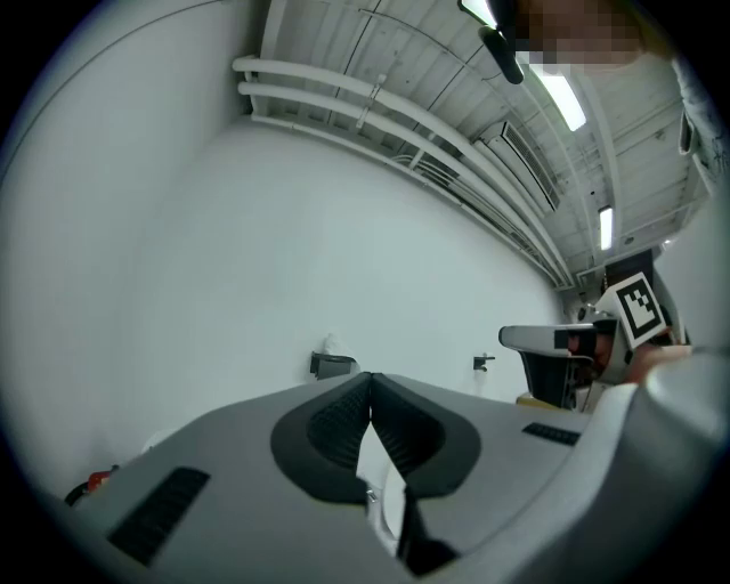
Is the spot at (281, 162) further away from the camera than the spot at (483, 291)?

No.

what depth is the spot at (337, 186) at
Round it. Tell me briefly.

About 0.87 metres from the camera.

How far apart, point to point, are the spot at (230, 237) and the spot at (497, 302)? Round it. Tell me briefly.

I get 1.87 metres.

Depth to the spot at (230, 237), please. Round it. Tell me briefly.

I'd estimate 0.61 metres.

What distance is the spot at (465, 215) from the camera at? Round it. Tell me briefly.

1.36 metres or so.

